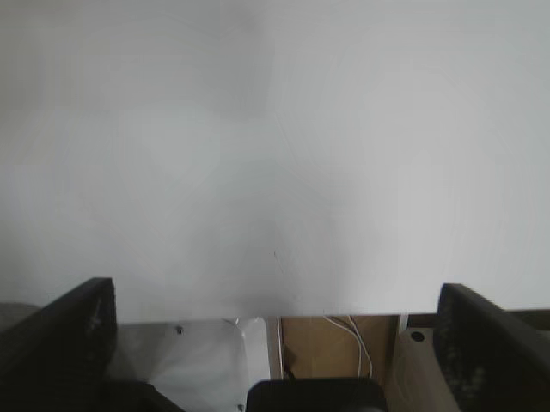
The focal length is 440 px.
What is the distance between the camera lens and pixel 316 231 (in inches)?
11.13

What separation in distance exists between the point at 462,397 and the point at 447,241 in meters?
0.194

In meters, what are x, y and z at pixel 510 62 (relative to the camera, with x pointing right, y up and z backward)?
(0.125, 0.077, -0.239)

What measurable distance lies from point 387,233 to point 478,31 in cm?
12.7

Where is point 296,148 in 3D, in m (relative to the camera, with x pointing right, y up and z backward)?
(0.010, 0.033, -0.259)

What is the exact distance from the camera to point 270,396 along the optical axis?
1.041 feet

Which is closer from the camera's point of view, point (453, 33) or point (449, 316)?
point (449, 316)

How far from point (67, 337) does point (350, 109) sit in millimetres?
195

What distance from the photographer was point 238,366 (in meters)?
0.584

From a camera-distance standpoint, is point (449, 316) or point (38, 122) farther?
point (38, 122)

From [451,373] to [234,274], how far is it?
20.6cm

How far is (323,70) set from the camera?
24.2cm

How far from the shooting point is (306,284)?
30.7cm

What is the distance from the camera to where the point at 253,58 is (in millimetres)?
240

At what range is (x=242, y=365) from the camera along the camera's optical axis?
584mm

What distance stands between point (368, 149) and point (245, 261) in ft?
0.367

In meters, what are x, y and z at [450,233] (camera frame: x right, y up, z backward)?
(0.110, -0.019, -0.283)

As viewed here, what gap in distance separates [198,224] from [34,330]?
0.193m

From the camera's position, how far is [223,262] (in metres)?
0.301

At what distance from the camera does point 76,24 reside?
0.237 m
